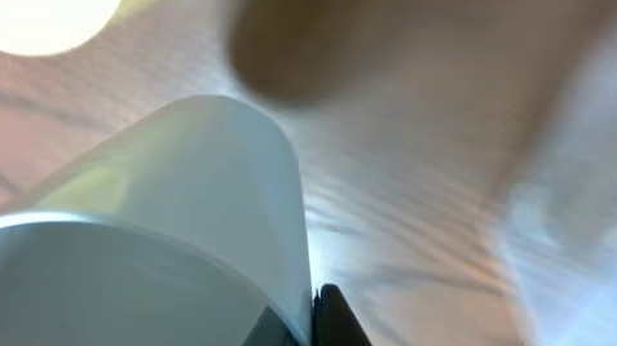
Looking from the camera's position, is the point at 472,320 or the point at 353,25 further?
the point at 472,320

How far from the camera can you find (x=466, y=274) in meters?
0.239

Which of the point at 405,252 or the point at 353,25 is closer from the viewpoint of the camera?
the point at 353,25

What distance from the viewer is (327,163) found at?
0.701 feet

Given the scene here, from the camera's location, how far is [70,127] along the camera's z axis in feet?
0.703

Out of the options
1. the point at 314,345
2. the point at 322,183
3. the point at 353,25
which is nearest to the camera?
the point at 314,345

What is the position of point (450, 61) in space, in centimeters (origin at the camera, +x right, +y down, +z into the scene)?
(6.4, -5.0, 18.7)

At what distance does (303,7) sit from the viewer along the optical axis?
180 mm

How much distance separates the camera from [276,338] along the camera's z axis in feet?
0.225

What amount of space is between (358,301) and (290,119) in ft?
0.395

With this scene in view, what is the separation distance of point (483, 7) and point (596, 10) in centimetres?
4.7

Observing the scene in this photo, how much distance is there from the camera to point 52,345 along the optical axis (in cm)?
10.1

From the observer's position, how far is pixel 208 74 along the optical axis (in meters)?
0.196

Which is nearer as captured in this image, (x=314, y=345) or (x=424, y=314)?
(x=314, y=345)

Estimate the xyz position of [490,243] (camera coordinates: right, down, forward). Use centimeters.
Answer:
(9.8, 3.8, 22.9)

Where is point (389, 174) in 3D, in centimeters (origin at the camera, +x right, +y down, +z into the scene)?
(4.1, 0.1, 21.4)

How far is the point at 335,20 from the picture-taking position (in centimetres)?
18.2

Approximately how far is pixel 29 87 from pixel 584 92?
0.265 meters

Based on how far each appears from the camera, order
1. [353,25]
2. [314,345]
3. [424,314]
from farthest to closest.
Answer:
[424,314] → [353,25] → [314,345]

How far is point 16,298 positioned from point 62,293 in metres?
0.012

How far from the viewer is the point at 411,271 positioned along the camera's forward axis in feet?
0.790

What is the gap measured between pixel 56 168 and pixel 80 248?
137 millimetres
